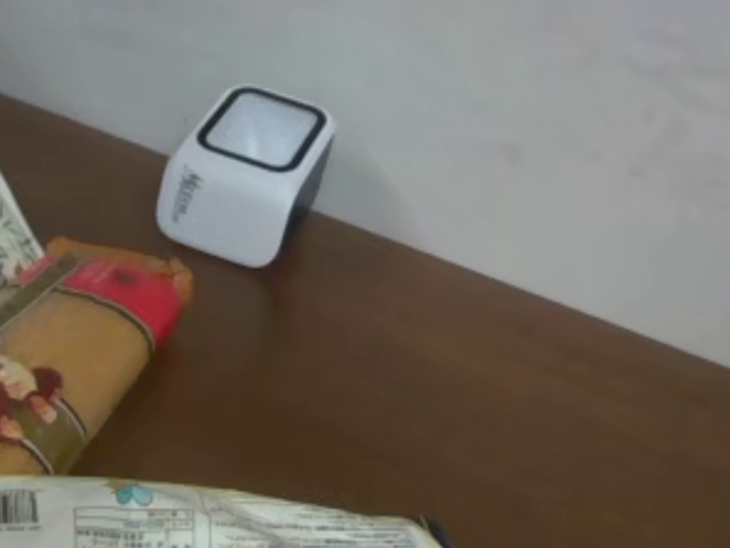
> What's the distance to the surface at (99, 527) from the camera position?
It's roughly 9.9 inches from the lens.
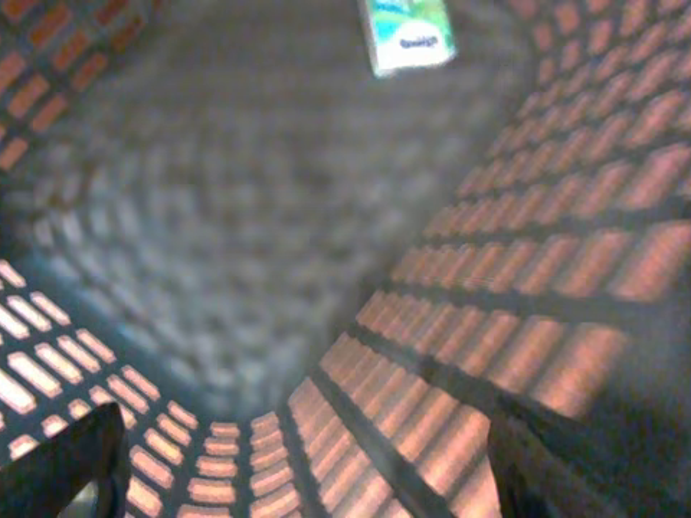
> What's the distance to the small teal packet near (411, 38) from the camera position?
It's roughly 13.3 inches from the lens.
